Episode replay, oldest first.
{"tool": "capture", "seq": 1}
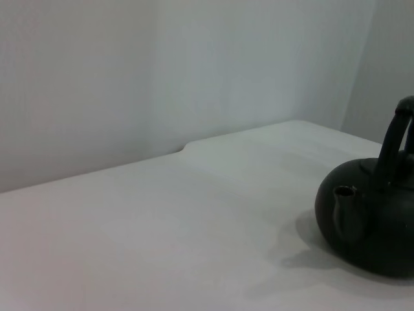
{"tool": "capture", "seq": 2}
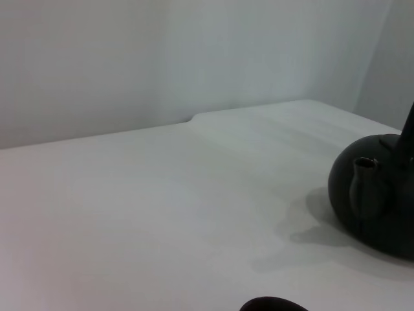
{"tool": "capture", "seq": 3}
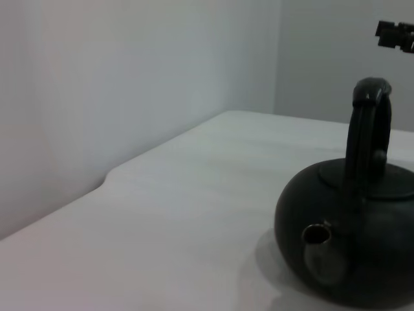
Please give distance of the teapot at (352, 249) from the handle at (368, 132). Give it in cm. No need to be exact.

7cm

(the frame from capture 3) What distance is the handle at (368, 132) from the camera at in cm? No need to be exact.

26cm

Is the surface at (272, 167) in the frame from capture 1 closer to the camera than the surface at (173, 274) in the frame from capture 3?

no

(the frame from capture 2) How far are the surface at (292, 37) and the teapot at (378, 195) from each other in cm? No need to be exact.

44cm

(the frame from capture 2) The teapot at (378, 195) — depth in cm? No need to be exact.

30cm

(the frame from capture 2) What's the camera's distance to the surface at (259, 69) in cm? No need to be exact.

65cm

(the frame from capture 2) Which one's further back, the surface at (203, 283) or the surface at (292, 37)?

the surface at (292, 37)

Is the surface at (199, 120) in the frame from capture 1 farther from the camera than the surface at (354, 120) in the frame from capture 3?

yes

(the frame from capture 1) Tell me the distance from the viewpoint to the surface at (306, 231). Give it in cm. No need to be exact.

41cm

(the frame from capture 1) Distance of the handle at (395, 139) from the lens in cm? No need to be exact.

33cm

